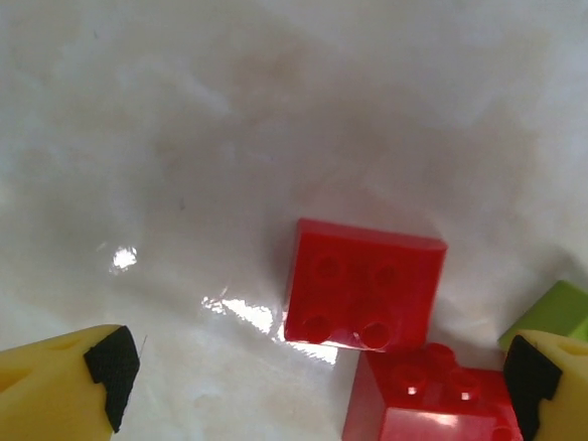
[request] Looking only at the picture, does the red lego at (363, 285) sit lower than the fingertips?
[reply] No.
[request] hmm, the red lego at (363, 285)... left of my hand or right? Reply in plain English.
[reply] I'd say right.
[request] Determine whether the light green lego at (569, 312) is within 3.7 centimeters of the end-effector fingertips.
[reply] no
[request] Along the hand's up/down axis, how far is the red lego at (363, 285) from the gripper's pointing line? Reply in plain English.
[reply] Moving 0.2 centimeters up aligns it.
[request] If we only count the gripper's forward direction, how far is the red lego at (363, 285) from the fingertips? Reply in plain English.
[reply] 2.1 centimeters more.
